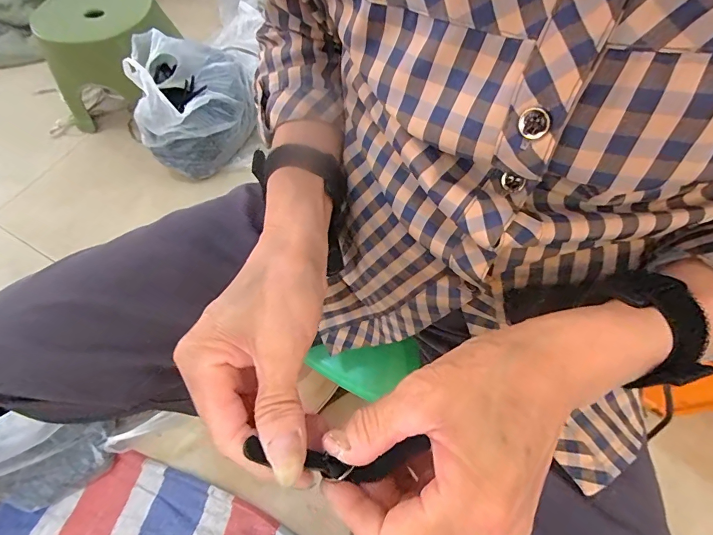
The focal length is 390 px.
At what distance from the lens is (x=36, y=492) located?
576 mm

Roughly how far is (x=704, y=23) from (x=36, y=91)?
4.730ft

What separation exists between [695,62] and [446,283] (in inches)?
6.67

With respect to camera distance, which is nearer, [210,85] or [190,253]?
[190,253]

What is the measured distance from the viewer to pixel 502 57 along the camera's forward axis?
0.16 meters

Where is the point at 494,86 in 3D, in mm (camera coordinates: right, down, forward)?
(60, -78, 166)

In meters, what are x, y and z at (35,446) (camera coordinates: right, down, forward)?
(-0.437, 0.243, 0.540)

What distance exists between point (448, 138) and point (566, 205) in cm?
9.0

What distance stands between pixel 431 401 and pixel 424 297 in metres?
0.12

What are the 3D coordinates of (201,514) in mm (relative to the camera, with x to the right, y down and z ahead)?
(-226, 359, 583)

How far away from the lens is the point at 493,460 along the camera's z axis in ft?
0.50

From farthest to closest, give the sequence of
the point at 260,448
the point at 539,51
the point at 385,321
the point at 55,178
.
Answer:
the point at 55,178 > the point at 385,321 > the point at 260,448 > the point at 539,51

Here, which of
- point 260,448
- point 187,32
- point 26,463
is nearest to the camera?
point 260,448

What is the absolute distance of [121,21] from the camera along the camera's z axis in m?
0.83

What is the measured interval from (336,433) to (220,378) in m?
0.06

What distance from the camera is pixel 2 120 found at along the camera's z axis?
1.02 metres

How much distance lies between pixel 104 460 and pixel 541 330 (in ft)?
2.23

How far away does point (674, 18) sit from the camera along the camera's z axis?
0.13 meters

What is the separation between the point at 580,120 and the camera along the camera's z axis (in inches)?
6.07

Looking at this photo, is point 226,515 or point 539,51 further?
point 226,515

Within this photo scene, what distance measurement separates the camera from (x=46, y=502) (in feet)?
1.93

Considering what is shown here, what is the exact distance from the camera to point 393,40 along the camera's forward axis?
0.613 ft

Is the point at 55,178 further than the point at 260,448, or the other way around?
the point at 55,178
